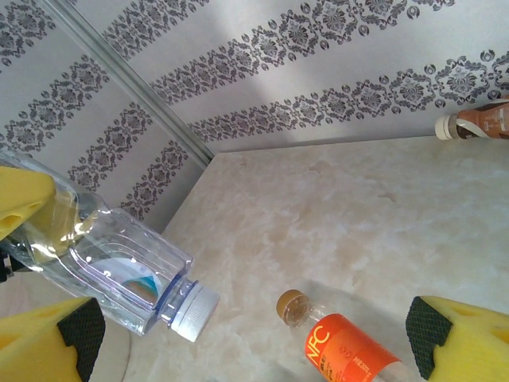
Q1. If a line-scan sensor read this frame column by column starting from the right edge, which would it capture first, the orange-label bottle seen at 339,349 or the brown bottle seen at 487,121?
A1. The brown bottle

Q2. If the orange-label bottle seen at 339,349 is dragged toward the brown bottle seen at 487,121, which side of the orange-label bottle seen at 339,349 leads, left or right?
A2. Right

